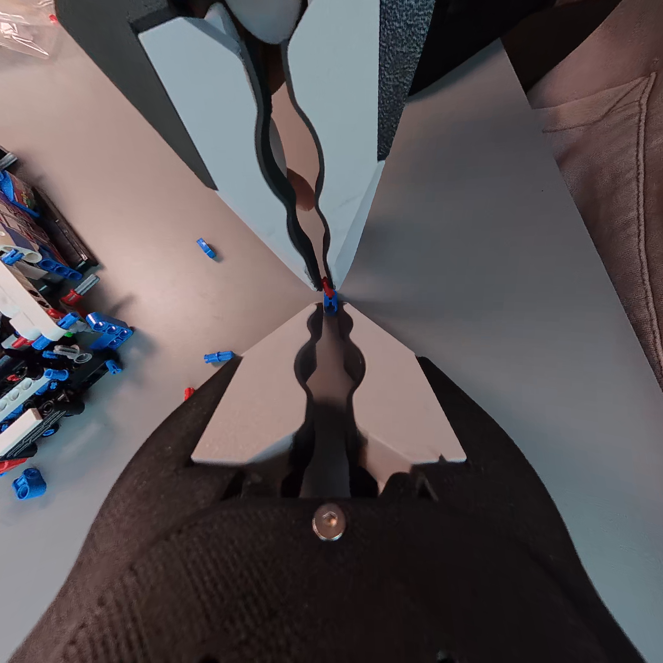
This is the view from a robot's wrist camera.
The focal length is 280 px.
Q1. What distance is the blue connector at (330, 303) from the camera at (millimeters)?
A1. 153 millimeters.

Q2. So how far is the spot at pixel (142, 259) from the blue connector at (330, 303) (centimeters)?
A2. 13.6 centimeters.

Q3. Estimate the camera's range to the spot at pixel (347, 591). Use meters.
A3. 0.042 meters.

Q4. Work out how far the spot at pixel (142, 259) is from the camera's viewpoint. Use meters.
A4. 0.188 meters.

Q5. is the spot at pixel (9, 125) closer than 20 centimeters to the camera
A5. No.

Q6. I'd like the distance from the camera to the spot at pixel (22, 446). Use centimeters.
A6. 14.0 centimeters.

